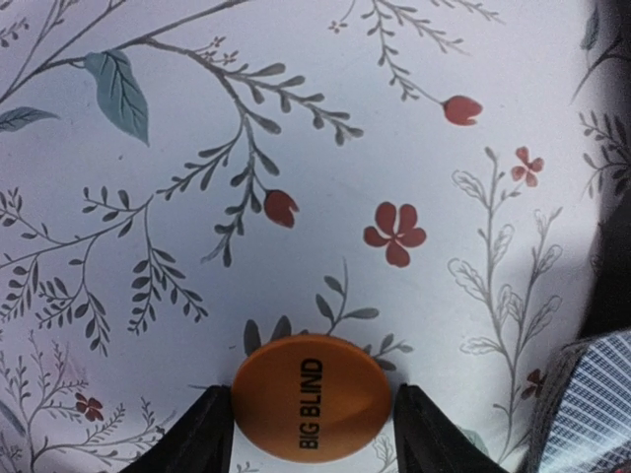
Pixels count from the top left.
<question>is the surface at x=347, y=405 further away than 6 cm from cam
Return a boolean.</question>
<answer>true</answer>
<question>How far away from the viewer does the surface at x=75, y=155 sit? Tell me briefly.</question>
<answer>Approximately 9 cm.</answer>
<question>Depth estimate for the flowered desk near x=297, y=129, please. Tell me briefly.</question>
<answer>8 cm, roughly.</answer>
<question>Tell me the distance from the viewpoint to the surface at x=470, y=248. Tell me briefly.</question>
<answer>The depth is 9 cm.</answer>
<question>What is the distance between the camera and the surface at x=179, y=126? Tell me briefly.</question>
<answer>Looks like 8 cm.</answer>
